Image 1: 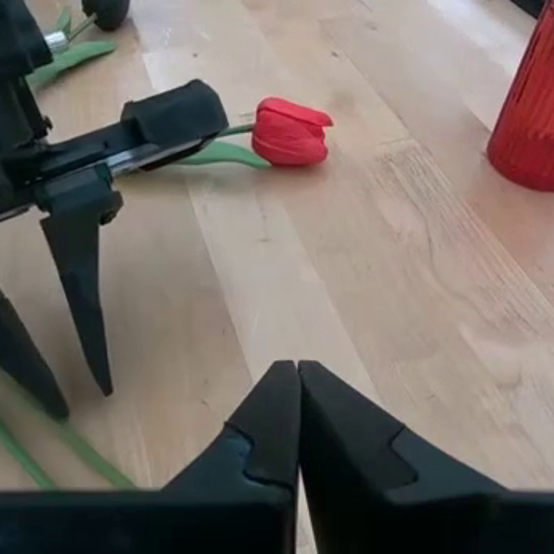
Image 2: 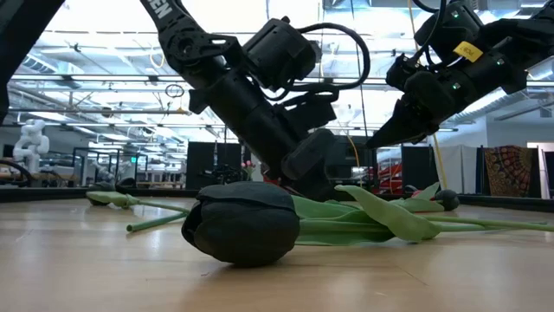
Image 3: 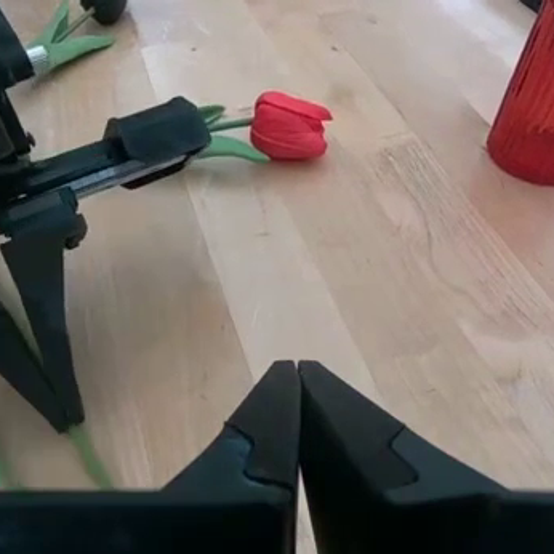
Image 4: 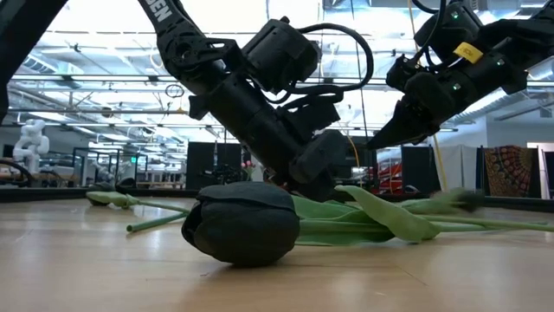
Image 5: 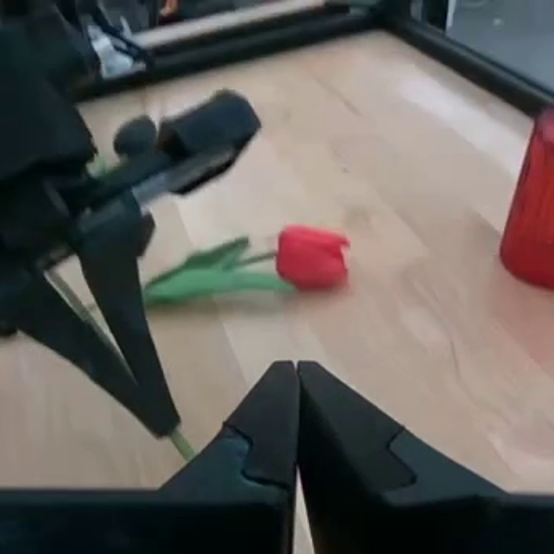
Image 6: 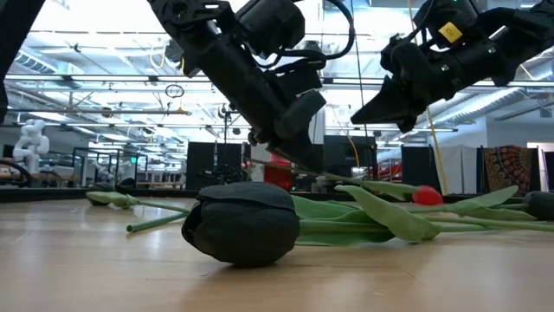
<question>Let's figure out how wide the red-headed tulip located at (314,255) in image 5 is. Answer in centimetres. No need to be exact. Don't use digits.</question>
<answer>Four centimetres</answer>
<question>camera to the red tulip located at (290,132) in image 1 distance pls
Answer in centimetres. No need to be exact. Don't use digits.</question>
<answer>Twenty-eight centimetres</answer>
